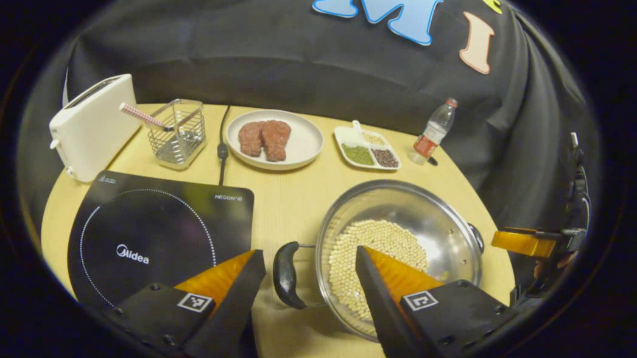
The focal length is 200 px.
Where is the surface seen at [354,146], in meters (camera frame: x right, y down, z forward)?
(0.090, -0.090, 0.466)

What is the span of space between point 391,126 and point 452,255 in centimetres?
50.6

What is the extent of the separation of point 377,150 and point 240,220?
0.388 m

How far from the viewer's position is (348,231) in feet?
0.933

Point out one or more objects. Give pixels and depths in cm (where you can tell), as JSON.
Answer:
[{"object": "white toaster", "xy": [90, 126]}, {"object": "steel pot", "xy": [404, 209], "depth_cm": 31.9}, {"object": "black induction cooktop", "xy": [160, 227], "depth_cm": 16.9}, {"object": "wire basket", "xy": [176, 133]}]

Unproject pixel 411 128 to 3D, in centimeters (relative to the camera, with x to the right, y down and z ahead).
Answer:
(34.4, -20.1, 63.0)

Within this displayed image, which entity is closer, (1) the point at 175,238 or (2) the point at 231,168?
(1) the point at 175,238

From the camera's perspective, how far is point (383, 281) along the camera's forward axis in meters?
0.099

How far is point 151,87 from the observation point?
364 mm

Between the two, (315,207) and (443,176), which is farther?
(443,176)

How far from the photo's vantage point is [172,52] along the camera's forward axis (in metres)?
0.298

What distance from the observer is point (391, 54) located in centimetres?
40.3

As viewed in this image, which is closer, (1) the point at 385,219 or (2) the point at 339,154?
(1) the point at 385,219

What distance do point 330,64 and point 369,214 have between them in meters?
0.423

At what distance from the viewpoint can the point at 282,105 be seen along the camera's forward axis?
51.5 cm

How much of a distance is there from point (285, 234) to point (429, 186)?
39.7 centimetres

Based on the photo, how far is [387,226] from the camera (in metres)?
0.315

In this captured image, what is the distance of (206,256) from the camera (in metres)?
0.171
